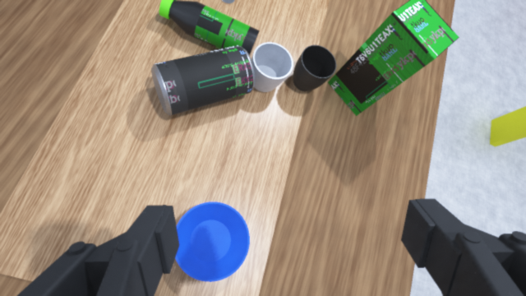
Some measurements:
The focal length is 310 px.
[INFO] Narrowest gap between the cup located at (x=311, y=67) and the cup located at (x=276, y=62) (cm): 1.0
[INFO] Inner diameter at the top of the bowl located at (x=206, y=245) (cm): 8.5
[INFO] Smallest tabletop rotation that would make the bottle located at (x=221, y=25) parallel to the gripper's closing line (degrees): 20
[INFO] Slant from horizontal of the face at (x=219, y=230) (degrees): 0
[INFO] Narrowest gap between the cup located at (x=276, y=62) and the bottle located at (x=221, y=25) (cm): 0.6
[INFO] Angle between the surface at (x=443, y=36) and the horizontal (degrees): 0
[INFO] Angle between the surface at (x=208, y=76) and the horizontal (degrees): 23
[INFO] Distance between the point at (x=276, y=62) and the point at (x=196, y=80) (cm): 14.4
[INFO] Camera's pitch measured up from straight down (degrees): 24
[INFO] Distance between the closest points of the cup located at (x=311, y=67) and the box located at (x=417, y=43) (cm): 1.8
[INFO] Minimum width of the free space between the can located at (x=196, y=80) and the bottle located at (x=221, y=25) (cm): 0.4
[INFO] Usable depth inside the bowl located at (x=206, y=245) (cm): 1.8
